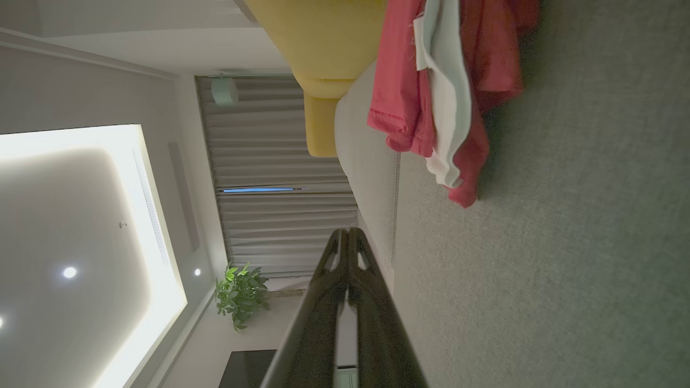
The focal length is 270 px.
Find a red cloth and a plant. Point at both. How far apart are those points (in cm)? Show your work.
Red cloth: pixel (494, 19), depth: about 11.8 cm
Plant: pixel (240, 289), depth: about 327.9 cm
Gap across the image: about 170.0 cm
Depth gap = 327.9 - 11.8 = 316.1 cm
Distance = sqrt(gap across the image^2 + depth gap^2) = sqrt(170.0^2 + 316.1^2) = 358.9 cm
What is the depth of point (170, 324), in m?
3.010
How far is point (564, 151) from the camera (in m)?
0.120
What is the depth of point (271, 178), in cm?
373.1
